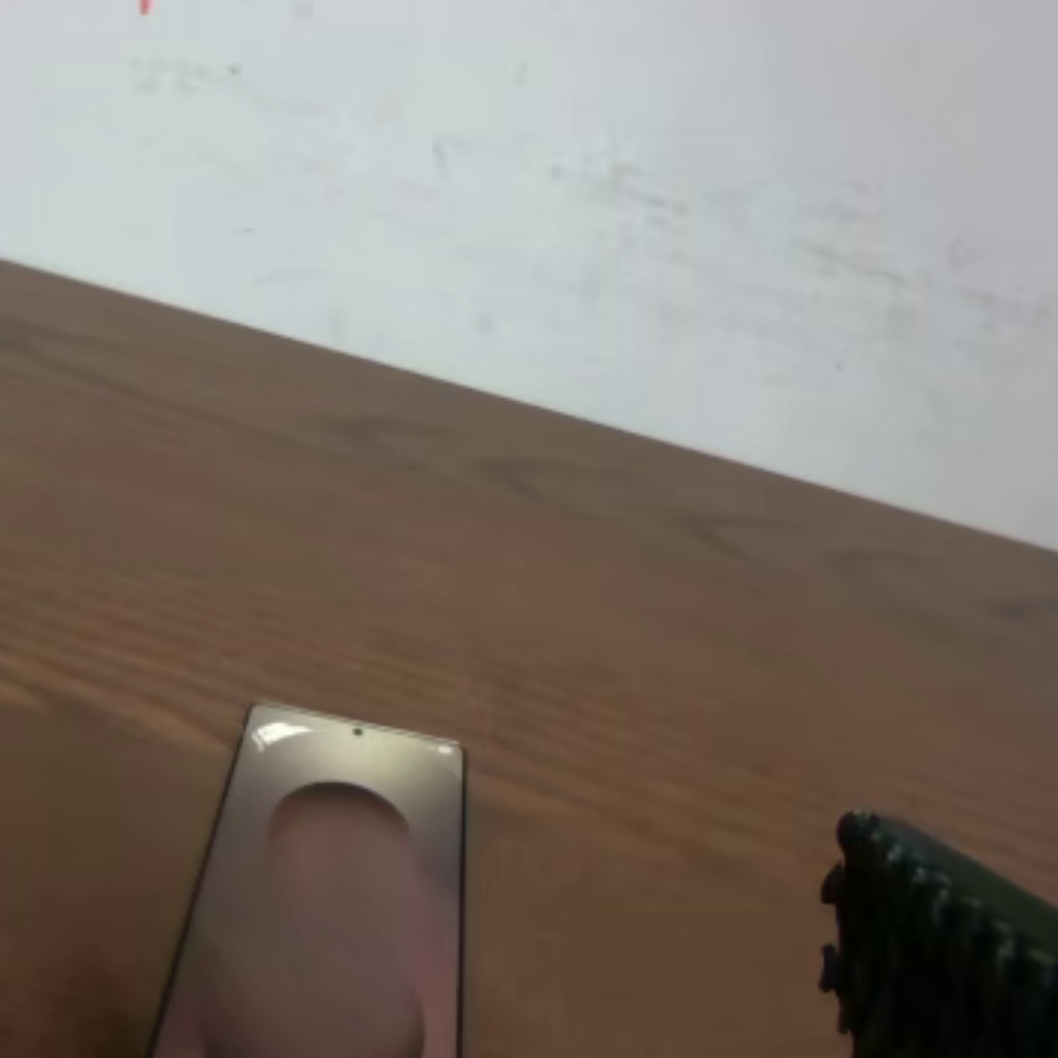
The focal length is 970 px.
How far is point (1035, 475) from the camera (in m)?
0.630
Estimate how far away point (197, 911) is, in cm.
26.0
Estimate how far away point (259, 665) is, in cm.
35.6
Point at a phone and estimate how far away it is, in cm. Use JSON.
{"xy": [321, 943], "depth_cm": 26.1}
